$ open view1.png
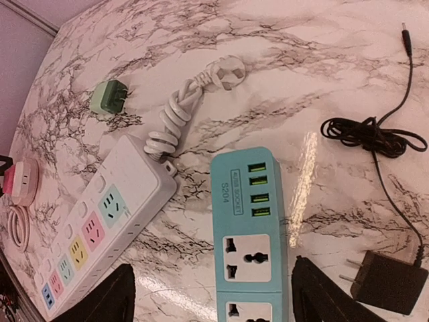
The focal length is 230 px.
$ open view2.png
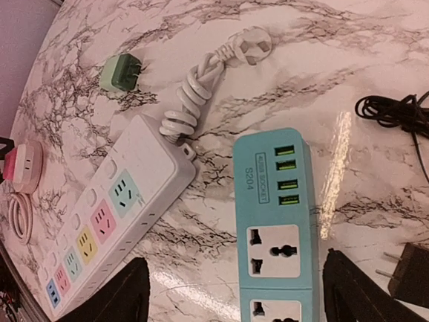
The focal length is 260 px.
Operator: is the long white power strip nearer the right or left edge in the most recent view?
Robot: Left
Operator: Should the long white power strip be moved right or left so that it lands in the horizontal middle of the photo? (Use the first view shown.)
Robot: Right
